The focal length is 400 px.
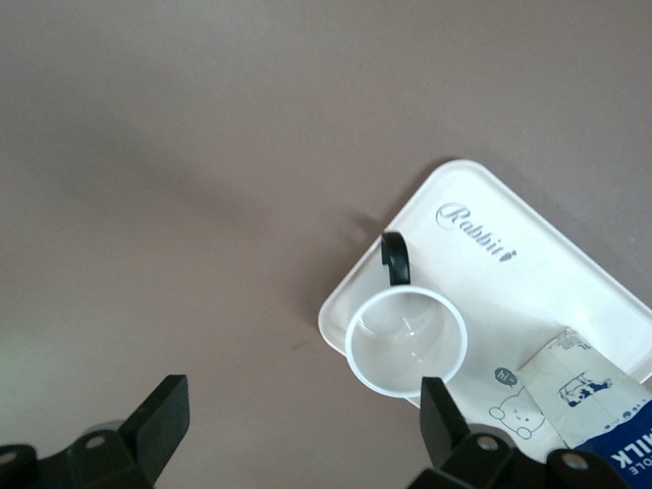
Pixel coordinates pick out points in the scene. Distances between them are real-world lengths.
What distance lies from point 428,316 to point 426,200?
0.113 meters

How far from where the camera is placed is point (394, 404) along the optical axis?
0.418 meters

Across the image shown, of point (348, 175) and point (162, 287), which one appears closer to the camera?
point (348, 175)

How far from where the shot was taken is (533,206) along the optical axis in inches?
14.28

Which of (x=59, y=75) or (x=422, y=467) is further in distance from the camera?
(x=422, y=467)

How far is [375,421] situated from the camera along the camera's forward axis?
0.423 m

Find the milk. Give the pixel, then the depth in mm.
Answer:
[597, 414], 292 mm

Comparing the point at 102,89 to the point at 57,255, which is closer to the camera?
the point at 102,89

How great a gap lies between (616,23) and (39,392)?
65.1 cm

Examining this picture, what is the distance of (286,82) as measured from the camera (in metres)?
0.338

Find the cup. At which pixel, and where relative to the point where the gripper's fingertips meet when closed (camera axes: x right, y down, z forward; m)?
(404, 341), offset (0.085, 0.030, 0.226)

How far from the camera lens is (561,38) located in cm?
32.7

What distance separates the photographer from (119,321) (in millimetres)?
397

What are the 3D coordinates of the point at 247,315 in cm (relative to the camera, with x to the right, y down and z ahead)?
(-8.2, 6.6, 39.4)

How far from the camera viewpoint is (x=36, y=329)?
0.400 m

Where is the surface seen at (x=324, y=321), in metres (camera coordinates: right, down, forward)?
(-0.005, 0.071, 0.385)

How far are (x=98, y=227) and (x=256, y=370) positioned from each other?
0.683ft

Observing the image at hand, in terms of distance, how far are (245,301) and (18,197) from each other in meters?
0.231

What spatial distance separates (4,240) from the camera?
14.84 inches
